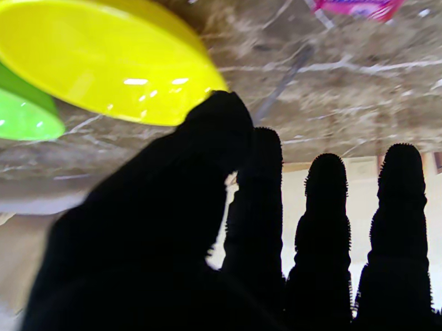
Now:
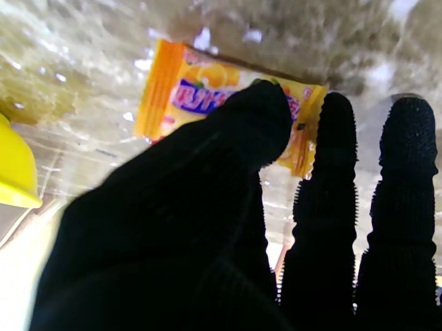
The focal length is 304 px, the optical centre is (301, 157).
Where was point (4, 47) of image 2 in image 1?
out of view
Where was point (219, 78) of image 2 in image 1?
out of view
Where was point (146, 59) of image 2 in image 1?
out of view
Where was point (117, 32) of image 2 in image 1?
out of view
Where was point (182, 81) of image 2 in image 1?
out of view
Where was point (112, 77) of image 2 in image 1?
out of view
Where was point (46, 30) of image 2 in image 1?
out of view
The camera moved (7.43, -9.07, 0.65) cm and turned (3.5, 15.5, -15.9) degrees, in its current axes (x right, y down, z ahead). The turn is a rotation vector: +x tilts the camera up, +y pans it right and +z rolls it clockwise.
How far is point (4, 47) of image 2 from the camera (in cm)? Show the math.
Same point in image 1: out of view, so can't triangulate
Depth: about 13.2 cm
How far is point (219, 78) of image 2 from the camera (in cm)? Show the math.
Same point in image 1: out of view, so can't triangulate
Depth: about 11.4 cm
